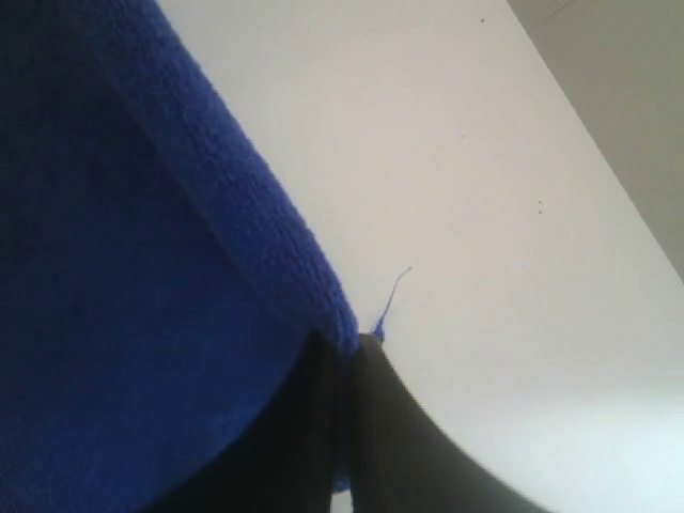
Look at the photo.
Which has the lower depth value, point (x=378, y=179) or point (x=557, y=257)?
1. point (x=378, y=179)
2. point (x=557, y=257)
1
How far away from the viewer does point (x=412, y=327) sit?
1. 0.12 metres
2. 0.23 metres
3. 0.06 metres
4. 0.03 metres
2
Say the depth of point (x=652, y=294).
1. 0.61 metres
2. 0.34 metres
2
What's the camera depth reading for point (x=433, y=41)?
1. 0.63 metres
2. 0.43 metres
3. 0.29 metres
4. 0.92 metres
3
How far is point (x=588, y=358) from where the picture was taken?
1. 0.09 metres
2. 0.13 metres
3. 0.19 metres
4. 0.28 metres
4
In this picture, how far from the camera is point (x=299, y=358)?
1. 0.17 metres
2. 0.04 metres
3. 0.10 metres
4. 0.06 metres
3
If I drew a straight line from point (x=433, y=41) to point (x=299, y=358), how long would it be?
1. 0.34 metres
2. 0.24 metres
2
